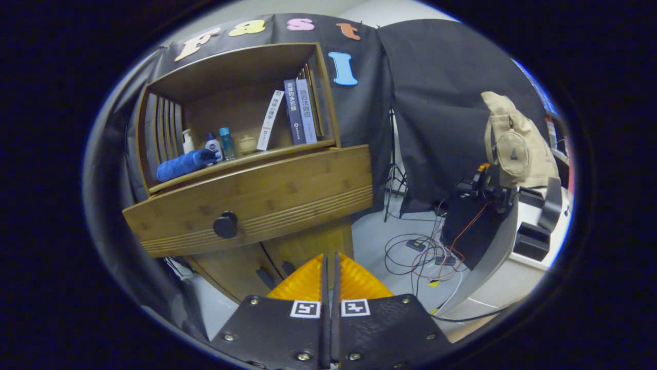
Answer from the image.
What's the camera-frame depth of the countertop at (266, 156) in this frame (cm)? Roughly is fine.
about 36 cm

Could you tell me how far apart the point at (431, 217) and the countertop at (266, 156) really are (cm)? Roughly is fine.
about 133 cm

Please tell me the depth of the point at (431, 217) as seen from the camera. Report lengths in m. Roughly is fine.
about 1.20 m

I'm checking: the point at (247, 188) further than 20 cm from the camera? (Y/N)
Y

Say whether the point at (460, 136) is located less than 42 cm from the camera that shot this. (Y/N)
N

